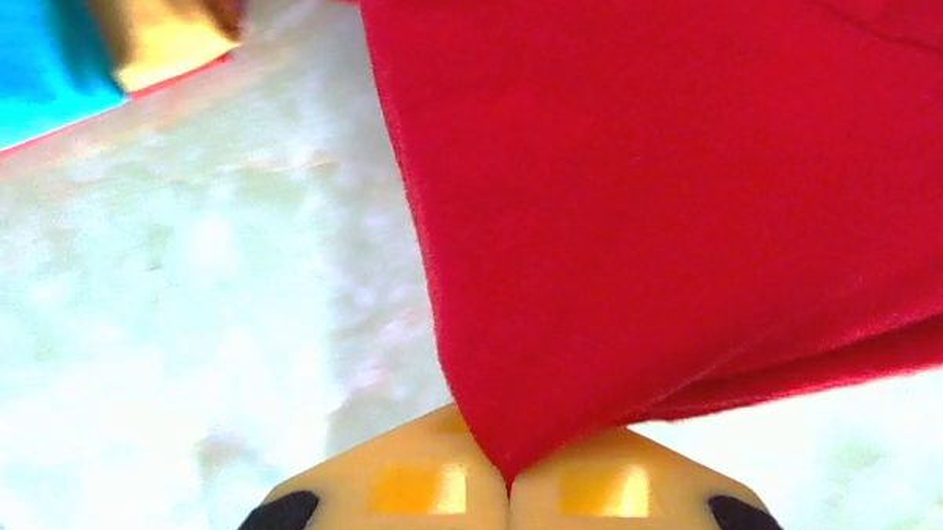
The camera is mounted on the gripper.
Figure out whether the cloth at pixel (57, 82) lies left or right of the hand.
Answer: Left
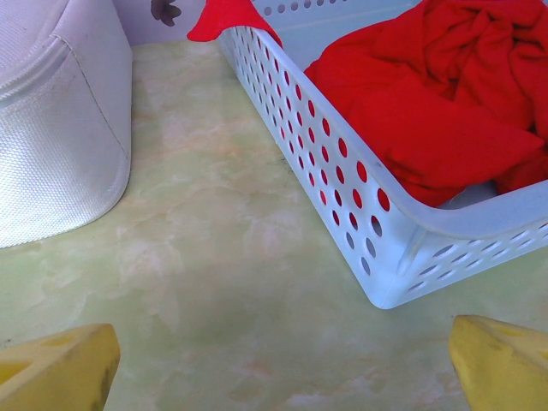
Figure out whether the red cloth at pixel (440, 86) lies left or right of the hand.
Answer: Right
